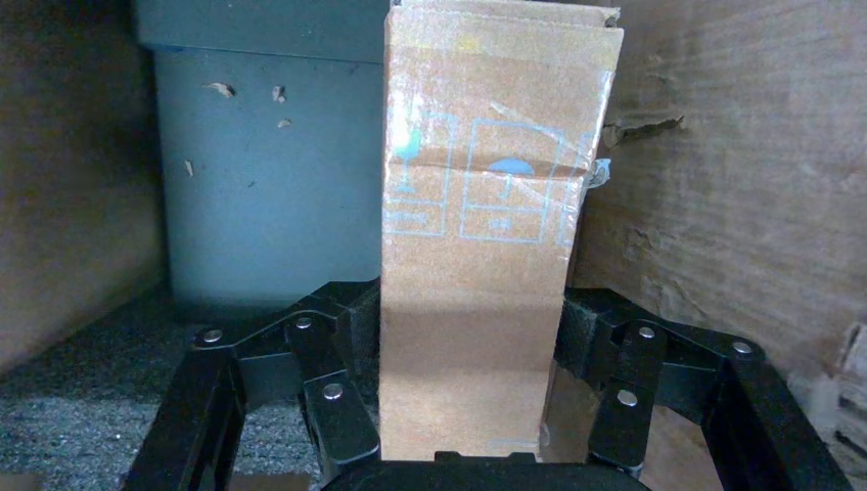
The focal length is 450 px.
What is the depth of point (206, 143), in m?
0.282
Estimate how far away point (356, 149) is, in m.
0.290
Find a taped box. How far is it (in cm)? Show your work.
Position in the image: (480, 204)
Opposite edges: (381, 228), (576, 232)
Span in pixels = √((576 − 381)² + (232 − 228)²) = 195 px
Actual span ≈ 5.3 cm
Distance = focal length × actual span / span in pixels = 450 × 5.3 / 195 = 12.2 cm
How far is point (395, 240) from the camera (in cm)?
12.2
